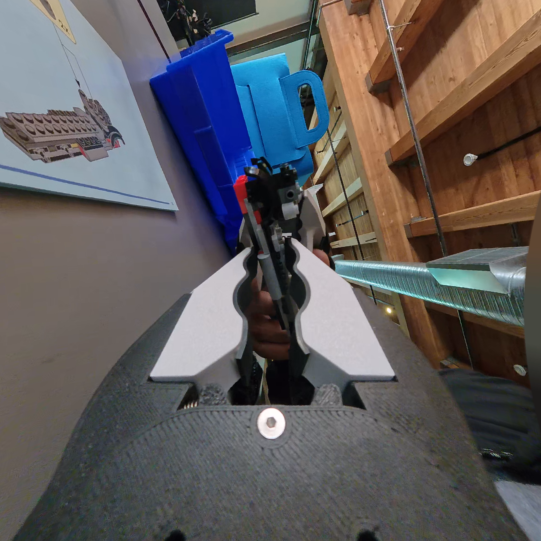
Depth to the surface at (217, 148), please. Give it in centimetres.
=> 29.6 cm
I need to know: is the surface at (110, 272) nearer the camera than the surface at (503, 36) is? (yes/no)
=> Yes
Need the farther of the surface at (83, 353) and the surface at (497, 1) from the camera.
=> The surface at (497, 1)
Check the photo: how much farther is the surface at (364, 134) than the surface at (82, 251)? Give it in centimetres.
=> 363.9 cm
